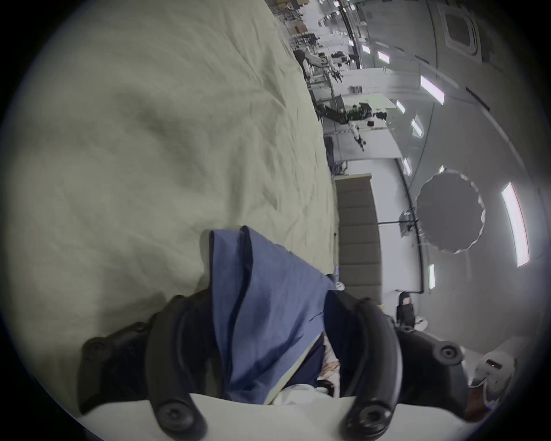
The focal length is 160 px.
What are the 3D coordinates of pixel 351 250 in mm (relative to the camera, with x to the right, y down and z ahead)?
(592, 224, 1164)

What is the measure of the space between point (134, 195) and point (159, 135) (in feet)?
0.128

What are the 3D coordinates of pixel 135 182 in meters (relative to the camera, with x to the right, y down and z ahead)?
(-0.071, -0.020, 0.061)

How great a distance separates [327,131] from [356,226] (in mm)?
3179

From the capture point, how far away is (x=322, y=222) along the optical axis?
575mm

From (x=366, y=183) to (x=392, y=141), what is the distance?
2.355 metres

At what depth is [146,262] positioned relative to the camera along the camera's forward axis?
0.067 m

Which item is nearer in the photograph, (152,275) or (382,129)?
(152,275)

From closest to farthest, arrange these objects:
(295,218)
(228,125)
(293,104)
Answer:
(228,125)
(295,218)
(293,104)

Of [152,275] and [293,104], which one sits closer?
[152,275]

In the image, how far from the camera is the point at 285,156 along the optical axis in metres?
0.262

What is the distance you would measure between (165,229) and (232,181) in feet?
0.244

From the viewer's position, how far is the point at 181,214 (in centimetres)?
9.0

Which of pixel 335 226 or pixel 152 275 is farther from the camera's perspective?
pixel 335 226

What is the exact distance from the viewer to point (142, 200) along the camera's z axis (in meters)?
0.066

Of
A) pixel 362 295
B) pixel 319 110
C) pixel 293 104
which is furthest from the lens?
pixel 319 110

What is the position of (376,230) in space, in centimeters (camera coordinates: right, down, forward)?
(80.1, 7.4, 112.9)

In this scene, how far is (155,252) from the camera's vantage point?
0.072 metres

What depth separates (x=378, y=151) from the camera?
254.9 centimetres

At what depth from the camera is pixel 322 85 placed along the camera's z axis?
2.854 m

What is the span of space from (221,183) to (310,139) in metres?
0.519

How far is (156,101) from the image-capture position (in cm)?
6.3

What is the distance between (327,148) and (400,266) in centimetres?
674.3
